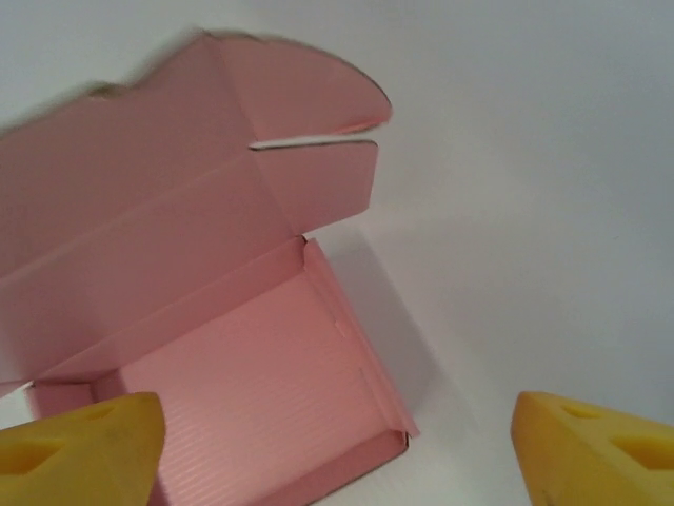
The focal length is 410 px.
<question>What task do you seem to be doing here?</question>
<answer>I seem to be working with an open cardboard box, perhaps to close its lid or put something in it, though the photo doesn't show which.</answer>
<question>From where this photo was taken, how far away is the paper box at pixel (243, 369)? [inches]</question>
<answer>9 in.</answer>
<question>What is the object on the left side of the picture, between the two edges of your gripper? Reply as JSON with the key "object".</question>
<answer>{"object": "open pink cardboard box"}</answer>
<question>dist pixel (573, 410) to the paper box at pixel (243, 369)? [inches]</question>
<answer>7 in.</answer>
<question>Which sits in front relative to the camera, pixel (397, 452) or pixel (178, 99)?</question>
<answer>Pixel (178, 99).</answer>
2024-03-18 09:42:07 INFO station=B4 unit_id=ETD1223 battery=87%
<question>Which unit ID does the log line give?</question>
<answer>The log line gives the unit ID as ETD1223.</answer>
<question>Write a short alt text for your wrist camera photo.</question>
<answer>An open, empty pink cardboard box rests on a pale surface, with yellow gripper fingers at the lower corners.</answer>
